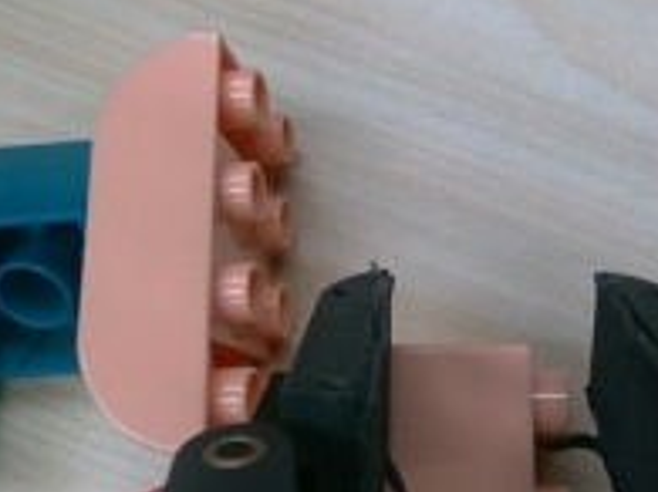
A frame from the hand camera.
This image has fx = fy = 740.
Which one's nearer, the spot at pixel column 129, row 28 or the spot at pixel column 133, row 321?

the spot at pixel column 133, row 321

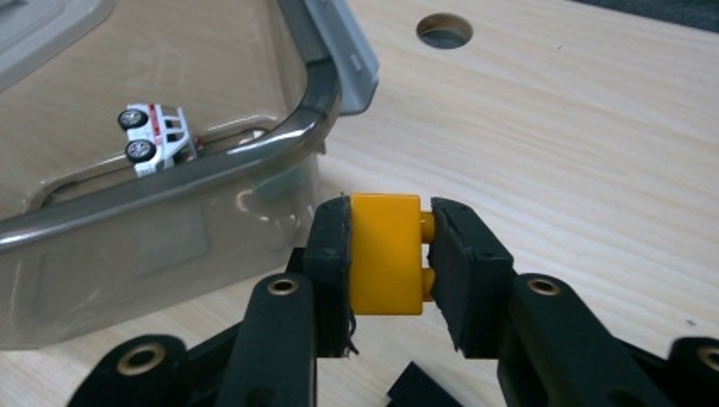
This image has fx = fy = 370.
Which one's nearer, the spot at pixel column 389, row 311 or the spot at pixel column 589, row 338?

the spot at pixel column 589, row 338

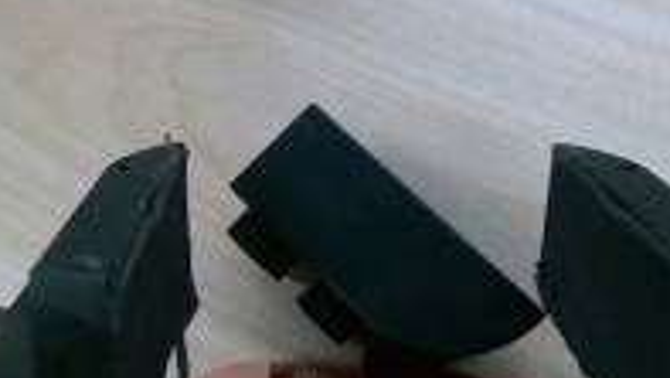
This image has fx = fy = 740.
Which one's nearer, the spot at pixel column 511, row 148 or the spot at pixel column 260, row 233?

the spot at pixel column 260, row 233

